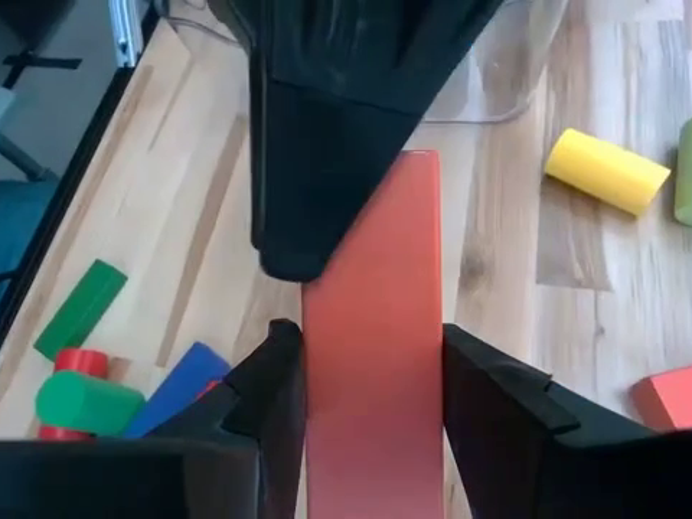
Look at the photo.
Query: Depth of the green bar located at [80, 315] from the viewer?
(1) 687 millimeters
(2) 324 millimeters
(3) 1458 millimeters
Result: (2)
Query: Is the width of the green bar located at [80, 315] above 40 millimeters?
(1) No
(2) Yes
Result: (1)
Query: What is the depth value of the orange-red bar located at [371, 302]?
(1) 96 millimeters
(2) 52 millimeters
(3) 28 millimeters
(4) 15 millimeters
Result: (1)
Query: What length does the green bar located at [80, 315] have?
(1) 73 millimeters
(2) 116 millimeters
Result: (1)
